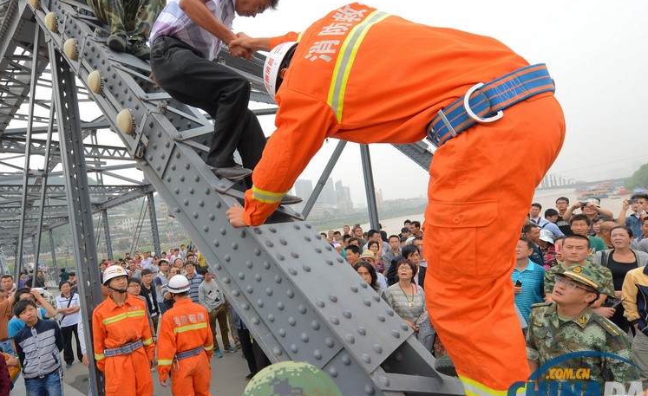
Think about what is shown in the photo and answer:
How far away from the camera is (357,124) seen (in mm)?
1898

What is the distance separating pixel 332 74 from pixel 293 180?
1.69 ft

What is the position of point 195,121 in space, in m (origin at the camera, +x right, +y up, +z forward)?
(-1.00, 0.60, 3.33)

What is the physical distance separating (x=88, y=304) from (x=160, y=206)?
82.5 ft

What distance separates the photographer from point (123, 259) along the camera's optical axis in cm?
2256

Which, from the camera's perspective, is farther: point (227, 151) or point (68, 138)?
point (68, 138)

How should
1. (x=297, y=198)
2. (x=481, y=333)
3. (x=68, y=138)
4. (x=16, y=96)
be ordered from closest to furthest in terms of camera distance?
(x=481, y=333), (x=297, y=198), (x=68, y=138), (x=16, y=96)

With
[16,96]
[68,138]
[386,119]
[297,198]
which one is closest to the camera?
[386,119]

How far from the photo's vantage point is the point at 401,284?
5553 mm

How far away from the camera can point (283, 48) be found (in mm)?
2176

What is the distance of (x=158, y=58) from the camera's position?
9.88 feet

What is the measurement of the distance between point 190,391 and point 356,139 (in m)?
4.99

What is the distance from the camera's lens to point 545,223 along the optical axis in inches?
306

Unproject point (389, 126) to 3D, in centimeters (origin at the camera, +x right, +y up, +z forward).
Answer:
(28, 32, 191)

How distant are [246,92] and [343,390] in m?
1.85

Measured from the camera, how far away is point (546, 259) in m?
6.79

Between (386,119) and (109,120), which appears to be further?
(109,120)

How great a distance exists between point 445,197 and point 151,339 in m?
5.20

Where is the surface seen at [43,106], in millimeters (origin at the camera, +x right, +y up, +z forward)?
(-6718, 2205, 10033)

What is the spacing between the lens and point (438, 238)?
1.67m

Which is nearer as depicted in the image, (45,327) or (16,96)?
(45,327)

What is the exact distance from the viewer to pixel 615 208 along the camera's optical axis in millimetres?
8160

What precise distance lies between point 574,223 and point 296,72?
5946mm
